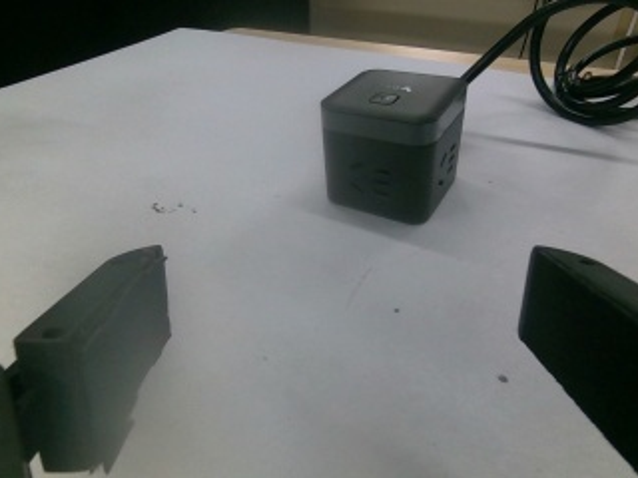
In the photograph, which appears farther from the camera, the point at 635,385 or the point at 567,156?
the point at 567,156

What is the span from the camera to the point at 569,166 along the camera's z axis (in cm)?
25.6

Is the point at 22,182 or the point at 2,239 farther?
the point at 22,182

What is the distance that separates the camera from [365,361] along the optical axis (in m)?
0.162

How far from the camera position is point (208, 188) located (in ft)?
0.875

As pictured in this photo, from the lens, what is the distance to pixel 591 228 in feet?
0.693

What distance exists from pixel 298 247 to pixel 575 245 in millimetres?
129

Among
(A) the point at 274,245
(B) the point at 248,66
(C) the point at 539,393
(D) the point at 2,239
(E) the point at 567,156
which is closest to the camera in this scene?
(C) the point at 539,393

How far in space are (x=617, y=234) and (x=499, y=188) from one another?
0.060m

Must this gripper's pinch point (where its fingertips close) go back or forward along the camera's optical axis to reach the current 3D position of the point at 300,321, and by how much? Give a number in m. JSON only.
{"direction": "forward", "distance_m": 0.067}

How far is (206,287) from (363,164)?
96 millimetres

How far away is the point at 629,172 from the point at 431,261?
139 mm

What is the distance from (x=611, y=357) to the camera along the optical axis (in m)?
0.071

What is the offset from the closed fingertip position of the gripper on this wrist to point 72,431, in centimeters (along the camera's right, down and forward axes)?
(-4.2, 2.3, -4.9)

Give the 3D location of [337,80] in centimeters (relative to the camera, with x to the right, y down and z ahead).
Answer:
(1.7, -14.3, 39.1)

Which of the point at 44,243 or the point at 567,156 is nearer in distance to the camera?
the point at 44,243

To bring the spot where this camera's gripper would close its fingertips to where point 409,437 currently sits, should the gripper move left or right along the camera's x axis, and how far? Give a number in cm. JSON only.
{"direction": "right", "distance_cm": 2.4}

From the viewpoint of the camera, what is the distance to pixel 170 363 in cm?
16.7

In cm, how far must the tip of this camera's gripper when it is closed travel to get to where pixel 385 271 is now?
8.9

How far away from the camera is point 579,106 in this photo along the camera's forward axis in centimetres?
29.3

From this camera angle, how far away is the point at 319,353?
0.166 metres

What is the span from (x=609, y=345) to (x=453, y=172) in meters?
0.181

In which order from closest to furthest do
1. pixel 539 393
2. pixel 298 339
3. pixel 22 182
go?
pixel 539 393 < pixel 298 339 < pixel 22 182

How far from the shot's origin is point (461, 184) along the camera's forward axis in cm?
24.9

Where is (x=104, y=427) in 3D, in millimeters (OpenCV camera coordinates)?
(-34, 30, 68)

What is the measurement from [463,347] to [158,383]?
0.377 ft

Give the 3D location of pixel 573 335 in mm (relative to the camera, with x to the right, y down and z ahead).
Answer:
(46, 18, 80)
